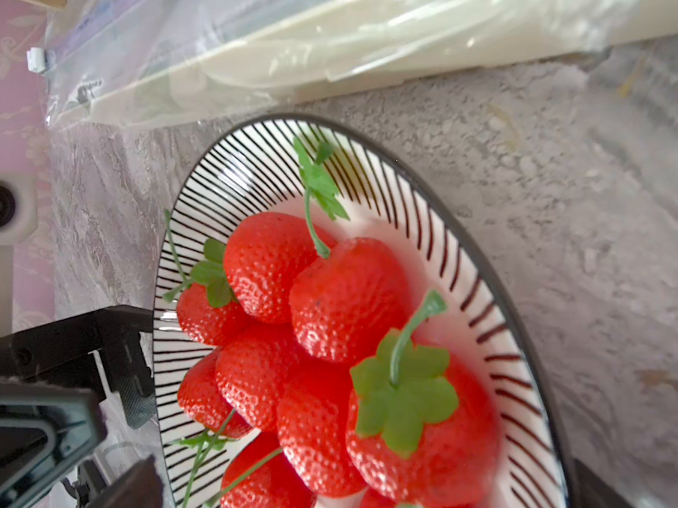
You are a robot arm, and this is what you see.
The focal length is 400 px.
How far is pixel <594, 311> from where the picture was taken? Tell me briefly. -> 4.1 inches or so.
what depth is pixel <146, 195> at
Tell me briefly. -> 12.5 inches, roughly.
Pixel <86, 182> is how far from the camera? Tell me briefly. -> Around 16.9 inches.
